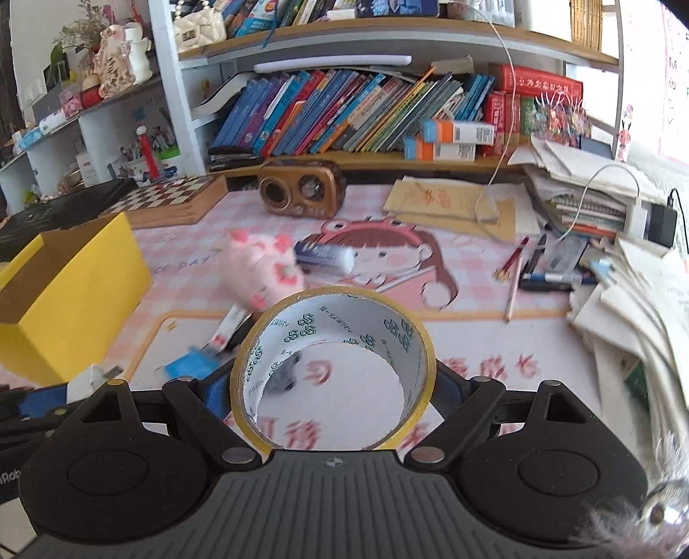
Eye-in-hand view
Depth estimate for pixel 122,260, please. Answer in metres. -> 0.355m
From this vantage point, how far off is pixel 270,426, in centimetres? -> 24.4cm
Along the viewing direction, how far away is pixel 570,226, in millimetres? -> 363mm
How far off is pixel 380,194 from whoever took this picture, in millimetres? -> 564mm
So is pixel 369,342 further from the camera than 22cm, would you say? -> Nope
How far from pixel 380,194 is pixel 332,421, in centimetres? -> 43.1cm
